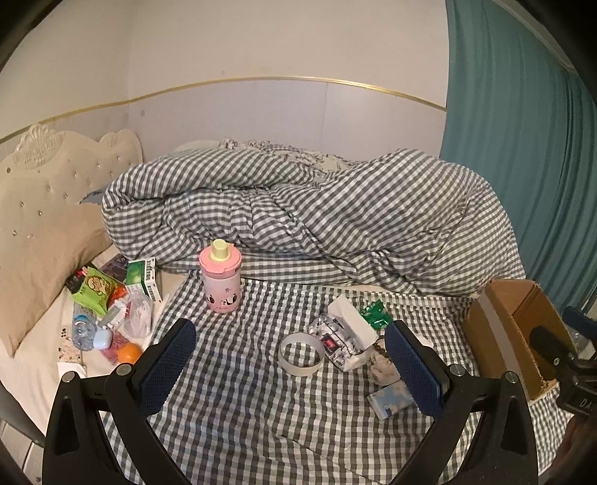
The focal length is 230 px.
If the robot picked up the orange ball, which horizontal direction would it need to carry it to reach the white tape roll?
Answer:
right
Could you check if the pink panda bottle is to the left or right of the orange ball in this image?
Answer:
right
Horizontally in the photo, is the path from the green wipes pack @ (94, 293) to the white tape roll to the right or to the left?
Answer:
right
